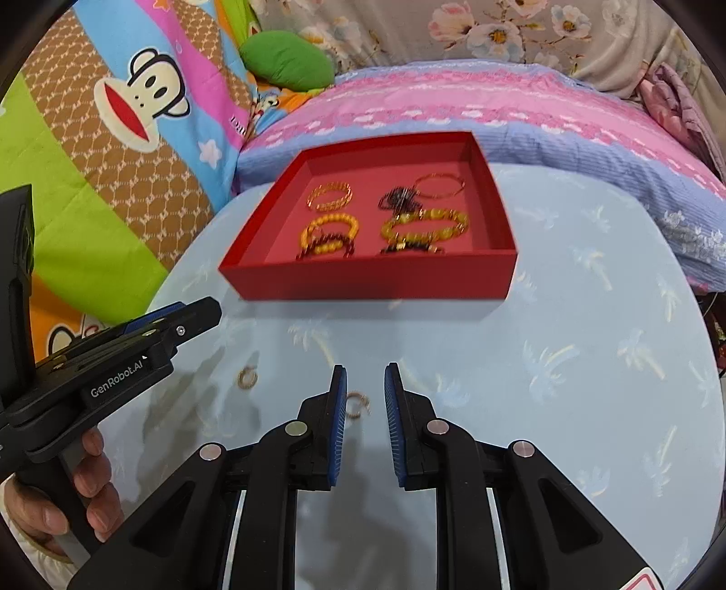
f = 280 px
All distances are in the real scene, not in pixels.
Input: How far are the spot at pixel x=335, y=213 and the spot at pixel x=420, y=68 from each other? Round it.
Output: 0.87m
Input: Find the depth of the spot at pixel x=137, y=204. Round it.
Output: 0.29m
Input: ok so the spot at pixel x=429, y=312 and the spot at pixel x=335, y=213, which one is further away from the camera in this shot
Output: The spot at pixel x=335, y=213
